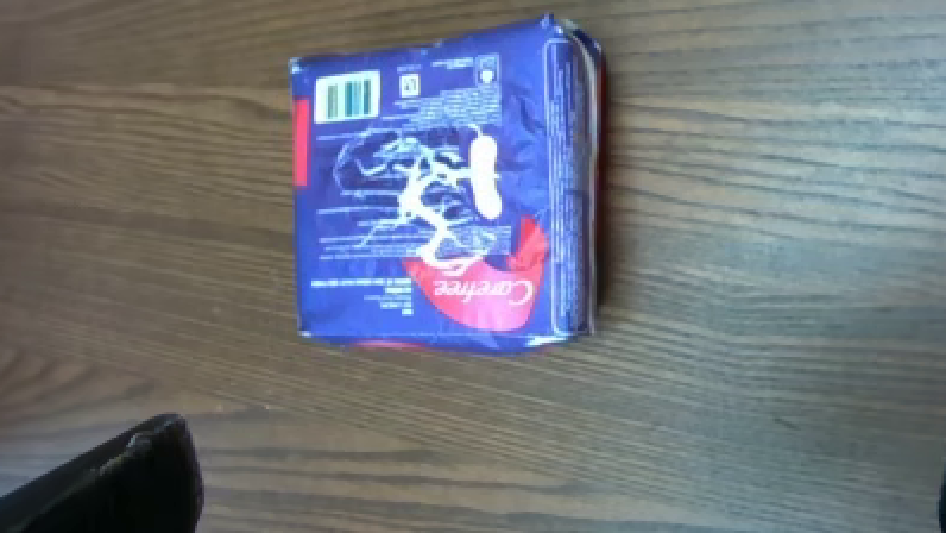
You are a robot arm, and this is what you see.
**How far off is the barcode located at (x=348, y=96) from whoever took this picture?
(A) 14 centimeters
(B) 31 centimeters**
B

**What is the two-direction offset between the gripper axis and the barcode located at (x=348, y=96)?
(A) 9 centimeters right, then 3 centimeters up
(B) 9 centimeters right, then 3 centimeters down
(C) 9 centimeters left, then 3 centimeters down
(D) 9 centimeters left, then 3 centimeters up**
C

